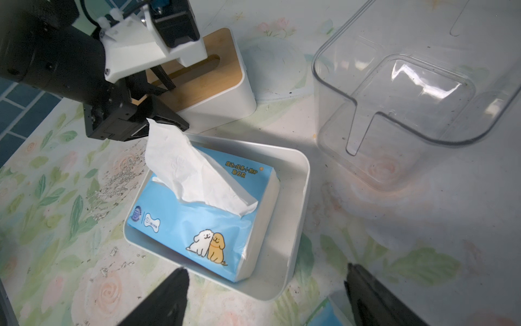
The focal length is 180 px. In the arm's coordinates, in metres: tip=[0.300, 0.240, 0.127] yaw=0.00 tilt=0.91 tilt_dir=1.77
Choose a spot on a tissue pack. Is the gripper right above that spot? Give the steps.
Tissue pack: at (197, 226)
Spot straight below the gripper: (287, 266)
Offset right in the picture ~ -0.076 m
Offset up in the picture ~ 0.031 m
Picture right, in the arm's axes = (cos(yaw), sin(yaw)) = (cos(0.00), sin(0.00)) = (1.000, 0.000)
Picture up, in the arm's axes = (-sin(yaw), cos(yaw)) = (0.000, 1.000)
Move = offset right * picture right + offset up * picture up = -0.076 * (1.000, 0.000) + 0.031 * (0.000, 1.000) = (-0.076, 0.031) m
Goal = tip + move = (0.300, 0.240) + (-0.076, 0.031) = (0.224, 0.271) m
Length of the move = sqrt((-0.076)**2 + 0.031**2) = 0.082 m
Lined up (within 0.02 m)? 0.082 >= 0.02, so no
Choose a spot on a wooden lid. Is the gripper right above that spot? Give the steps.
Wooden lid: at (202, 84)
Spot straight below the gripper: (287, 266)
Offset right in the picture ~ -0.090 m
Offset up in the picture ~ 0.190 m
Picture right, in the arm's axes = (cos(yaw), sin(yaw)) = (cos(0.00), sin(0.00)) = (1.000, 0.000)
Picture up, in the arm's axes = (-sin(yaw), cos(yaw)) = (0.000, 1.000)
Move = offset right * picture right + offset up * picture up = -0.090 * (1.000, 0.000) + 0.190 * (0.000, 1.000) = (-0.090, 0.190) m
Goal = tip + move = (0.300, 0.240) + (-0.090, 0.190) = (0.210, 0.430) m
Length of the move = sqrt((-0.090)**2 + 0.190**2) = 0.210 m
Lined up (within 0.02 m)? 0.210 >= 0.02, so no
